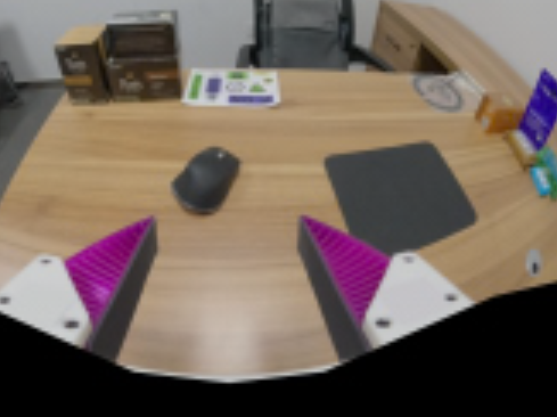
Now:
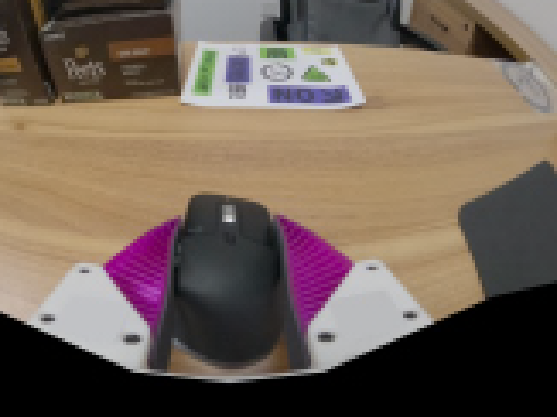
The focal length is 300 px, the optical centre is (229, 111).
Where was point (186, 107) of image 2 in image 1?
[184, 105]
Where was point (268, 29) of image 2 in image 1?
[244, 53]
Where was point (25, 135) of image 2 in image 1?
[94, 119]
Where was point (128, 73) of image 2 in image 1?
[154, 87]
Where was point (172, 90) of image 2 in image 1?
[177, 97]
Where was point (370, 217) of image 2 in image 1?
[269, 155]
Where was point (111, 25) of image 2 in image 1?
[146, 63]
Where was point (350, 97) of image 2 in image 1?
[273, 100]
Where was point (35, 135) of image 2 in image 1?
[101, 119]
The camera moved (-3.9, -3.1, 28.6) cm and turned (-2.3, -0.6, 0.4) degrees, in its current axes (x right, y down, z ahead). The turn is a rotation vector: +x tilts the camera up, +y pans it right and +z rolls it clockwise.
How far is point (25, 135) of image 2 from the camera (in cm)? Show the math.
In image 1: (94, 119)
Lens distortion: too large to triangulate
Estimated depth ≈ 27.5 cm
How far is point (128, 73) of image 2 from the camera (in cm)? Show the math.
In image 1: (154, 87)
Lens distortion: small
Corrected for the turn = (154, 87) rotated by (2.3, 0.6, -0.4) degrees = (157, 75)
Parallax in x = 157 - 128 = 29 px
Pixels from centre = 157 - 229 = -72 px
Depth = (focal length · move right - pixels from centre · move ahead) / parallax = (300 · (-3.9) - (-72) · 28.6) / 29 = (-1170 - (-2059.2)) / 29 = 889.2 / 29 = 30.7 cm
